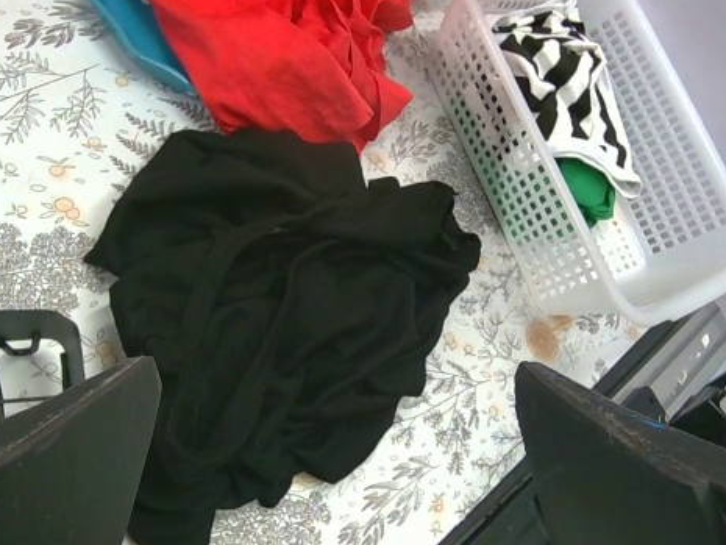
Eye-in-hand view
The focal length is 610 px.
The depth of the spot at (x=41, y=336) is 30.0 cm.
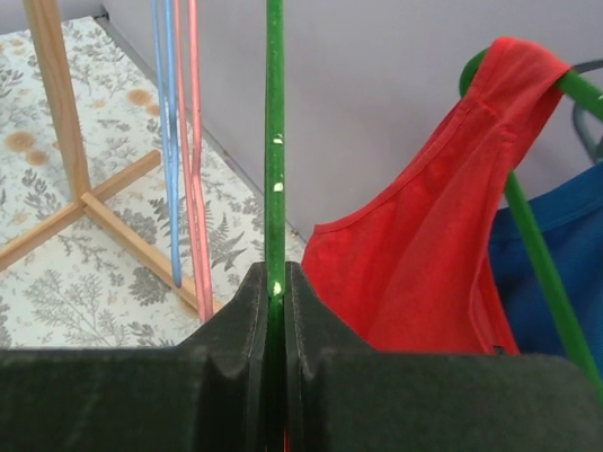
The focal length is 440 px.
The depth of the spot at (x=371, y=290) is 43.3 cm.
